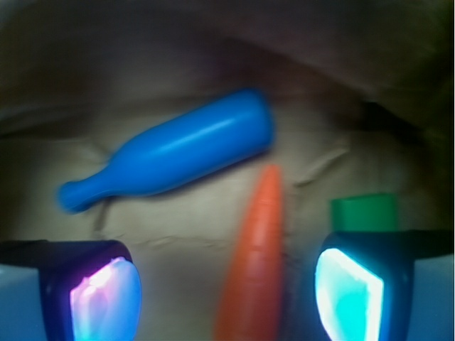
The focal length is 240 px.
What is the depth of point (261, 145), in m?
0.114
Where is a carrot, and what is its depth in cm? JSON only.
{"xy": [256, 263], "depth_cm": 10.6}
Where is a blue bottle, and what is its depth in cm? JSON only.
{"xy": [178, 153], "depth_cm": 10.8}
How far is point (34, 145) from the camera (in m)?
0.137
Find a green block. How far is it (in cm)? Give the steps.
Pixel: (365, 212)
Endpoints: (330, 212), (397, 212)
Size in pixels = 397 - 330 = 67 px
Physical size ≈ 3.3 cm
Depth = focal length · physical size / size in pixels = 240 · 3.3 / 67 = 11.8 cm
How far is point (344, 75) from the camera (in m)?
0.084
